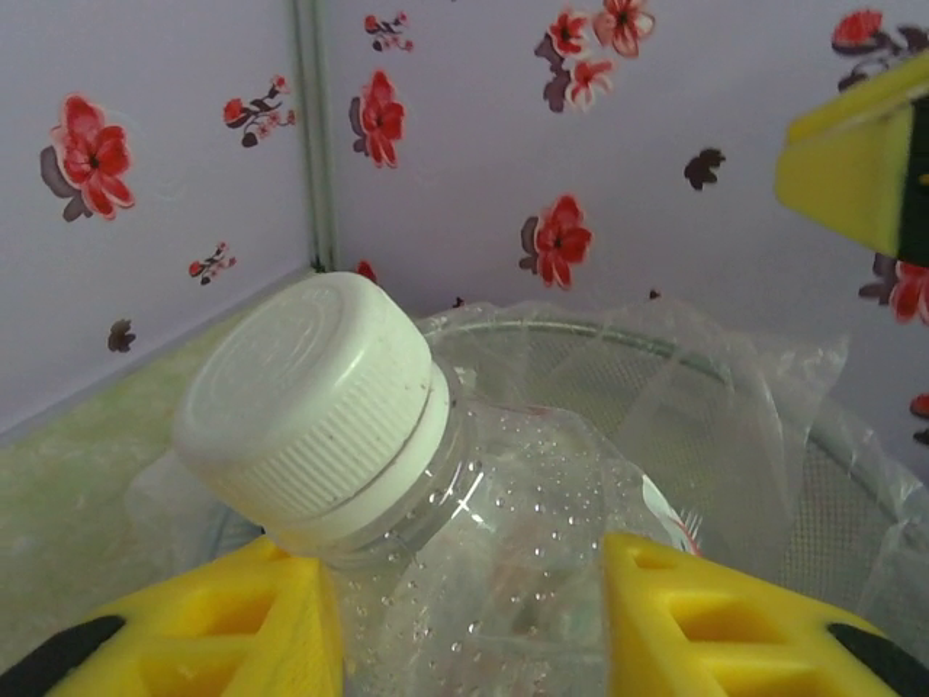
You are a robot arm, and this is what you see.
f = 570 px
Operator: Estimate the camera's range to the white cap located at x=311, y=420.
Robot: 6.4 cm.
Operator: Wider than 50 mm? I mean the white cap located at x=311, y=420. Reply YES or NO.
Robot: NO.
